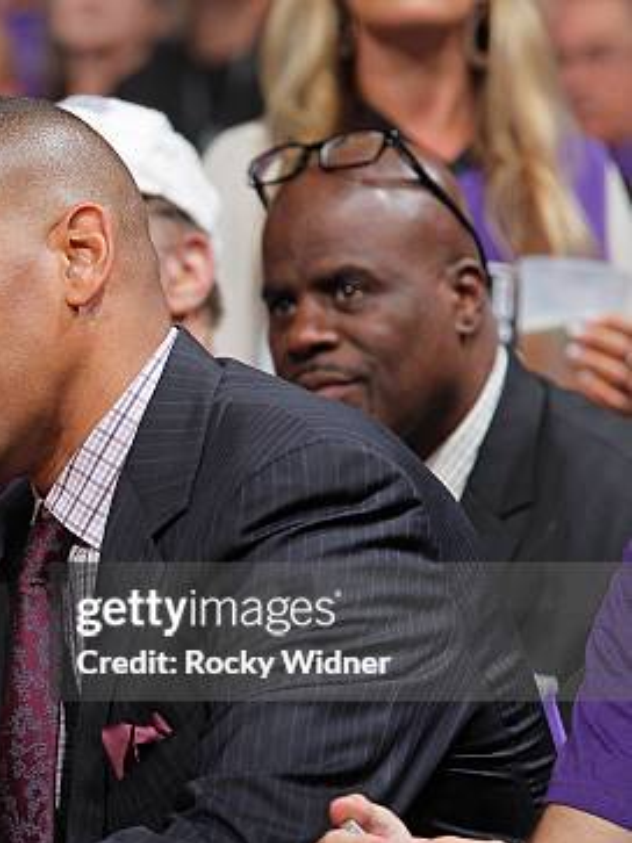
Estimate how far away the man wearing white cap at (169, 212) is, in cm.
654.7
